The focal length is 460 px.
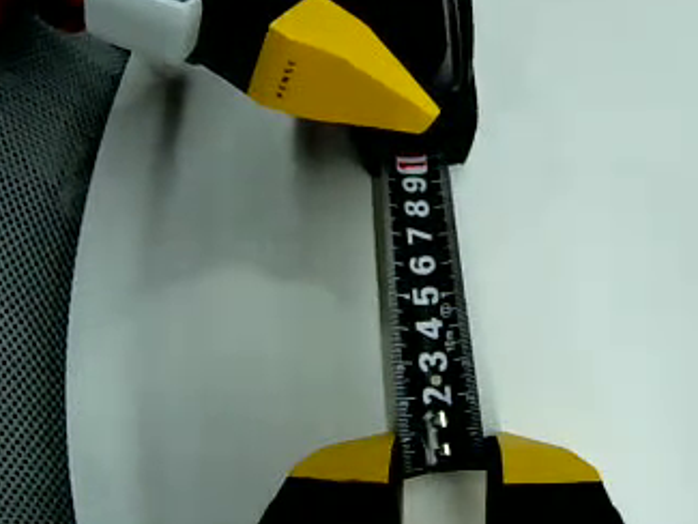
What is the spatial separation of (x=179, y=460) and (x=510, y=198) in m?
0.15

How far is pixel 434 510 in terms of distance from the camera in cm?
12.3

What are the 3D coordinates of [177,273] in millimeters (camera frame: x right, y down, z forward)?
(-68, 6, 170)

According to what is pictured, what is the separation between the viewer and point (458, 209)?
0.15 meters

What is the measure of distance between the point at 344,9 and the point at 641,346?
140mm

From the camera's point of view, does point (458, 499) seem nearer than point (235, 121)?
Yes

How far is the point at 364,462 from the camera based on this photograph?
0.305 ft

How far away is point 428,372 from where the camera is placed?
11.6cm

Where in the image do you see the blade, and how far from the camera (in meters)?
(426,325), 0.120 meters

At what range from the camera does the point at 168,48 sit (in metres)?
0.10

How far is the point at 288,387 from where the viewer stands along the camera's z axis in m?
0.15

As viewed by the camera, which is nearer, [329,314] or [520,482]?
[520,482]

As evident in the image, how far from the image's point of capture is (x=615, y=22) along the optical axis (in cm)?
16.6

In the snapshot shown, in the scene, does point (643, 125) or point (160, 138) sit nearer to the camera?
point (643, 125)

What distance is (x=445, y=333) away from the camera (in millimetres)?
118

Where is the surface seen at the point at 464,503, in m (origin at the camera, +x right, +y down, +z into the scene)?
(0.031, 0.075, 0.122)

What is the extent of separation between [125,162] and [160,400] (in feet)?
0.37

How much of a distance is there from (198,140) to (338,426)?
13.3 centimetres
